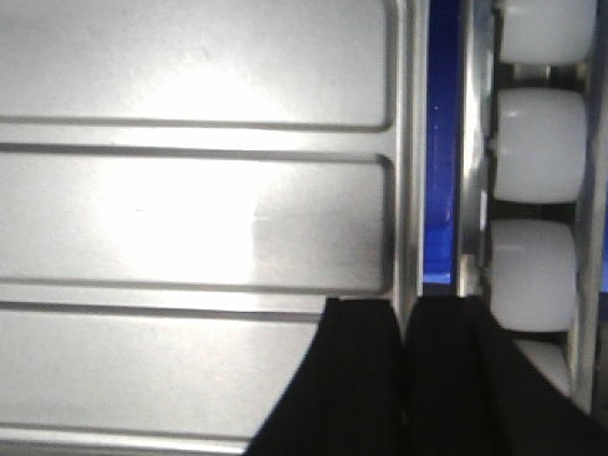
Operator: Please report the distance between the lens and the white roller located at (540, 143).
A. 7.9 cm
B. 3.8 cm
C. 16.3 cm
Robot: C. 16.3 cm
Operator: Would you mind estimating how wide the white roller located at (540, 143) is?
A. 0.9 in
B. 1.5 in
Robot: A. 0.9 in
